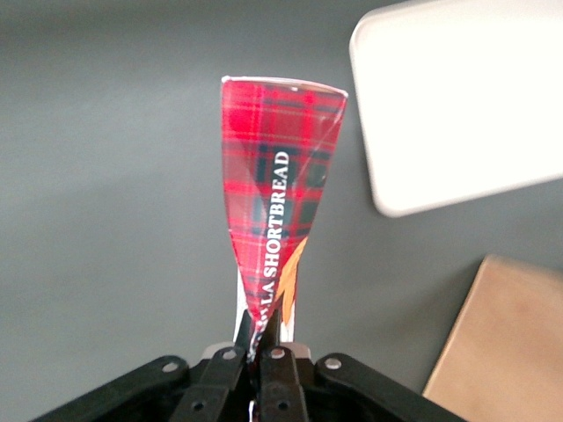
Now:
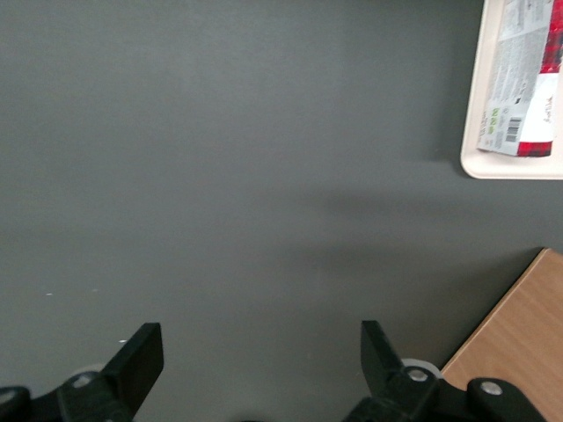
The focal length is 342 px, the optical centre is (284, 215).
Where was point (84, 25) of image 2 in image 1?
out of view
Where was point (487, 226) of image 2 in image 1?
[421, 255]
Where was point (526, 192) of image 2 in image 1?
[448, 214]
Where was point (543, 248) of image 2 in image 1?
[483, 259]
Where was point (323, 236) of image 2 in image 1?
hidden
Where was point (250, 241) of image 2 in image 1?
[195, 327]
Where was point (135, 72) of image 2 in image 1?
[30, 200]
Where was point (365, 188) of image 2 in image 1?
hidden
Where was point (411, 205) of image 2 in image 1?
[341, 255]
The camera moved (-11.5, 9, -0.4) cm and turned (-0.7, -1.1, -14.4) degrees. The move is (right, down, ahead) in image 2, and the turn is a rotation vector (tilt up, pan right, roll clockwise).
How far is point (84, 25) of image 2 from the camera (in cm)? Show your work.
Same point in image 1: out of view, so can't triangulate
Depth by eye ≈ 46.4 cm
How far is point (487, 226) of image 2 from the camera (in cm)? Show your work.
Same point in image 1: (421, 255)
Lens distortion: small
With the camera's turn undone = (421, 255) rotated by (0.7, 1.1, 14.4) degrees = (414, 285)
Disparity in x = 414 - 487 = -73 px
Pixels from centre = 414 - 284 = 130 px
Depth = (focal length · move right - pixels from centre · move ahead) / disparity = (342 · (-11.5) - 130 · (-0.4)) / (-73) = (-3933 - (-52)) / (-73) = -3881 / (-73) = 53.2 cm
